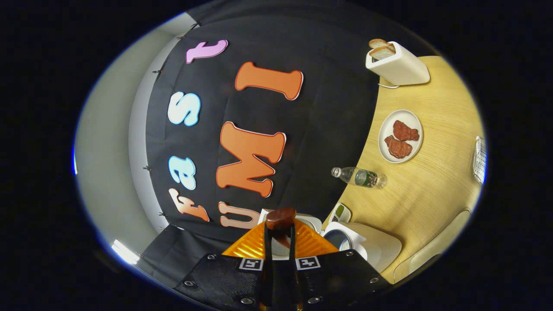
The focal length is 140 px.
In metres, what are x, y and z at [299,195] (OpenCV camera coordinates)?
(0.117, 0.218, 0.695)

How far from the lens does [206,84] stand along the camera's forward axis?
1.643 ft

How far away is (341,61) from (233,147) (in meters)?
0.686

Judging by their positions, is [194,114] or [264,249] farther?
[194,114]

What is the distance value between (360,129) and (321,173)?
310mm

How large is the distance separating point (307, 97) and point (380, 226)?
0.640 m

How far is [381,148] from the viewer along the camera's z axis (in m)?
0.418

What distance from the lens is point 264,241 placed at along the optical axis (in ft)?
0.297

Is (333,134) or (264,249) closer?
(264,249)

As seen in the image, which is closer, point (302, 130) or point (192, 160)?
point (302, 130)

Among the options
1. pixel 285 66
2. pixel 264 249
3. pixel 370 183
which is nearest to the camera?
pixel 264 249

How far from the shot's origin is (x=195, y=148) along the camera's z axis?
621 mm

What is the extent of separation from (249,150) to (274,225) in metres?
0.522

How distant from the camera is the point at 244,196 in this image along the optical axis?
0.709 meters

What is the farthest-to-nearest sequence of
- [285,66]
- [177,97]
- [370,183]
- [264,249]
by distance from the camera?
[177,97]
[285,66]
[370,183]
[264,249]

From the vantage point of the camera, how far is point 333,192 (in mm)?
686

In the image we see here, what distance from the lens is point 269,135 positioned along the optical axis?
0.583 metres

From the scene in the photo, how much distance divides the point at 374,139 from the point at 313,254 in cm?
62.1

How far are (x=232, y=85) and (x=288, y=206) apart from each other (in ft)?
2.434

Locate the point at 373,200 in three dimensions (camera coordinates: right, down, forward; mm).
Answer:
(383, 188, 434)

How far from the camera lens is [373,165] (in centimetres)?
49.1

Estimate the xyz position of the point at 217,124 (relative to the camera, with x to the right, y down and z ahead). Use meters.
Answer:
(-0.269, -0.178, 0.573)

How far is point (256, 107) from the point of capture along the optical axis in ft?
1.781
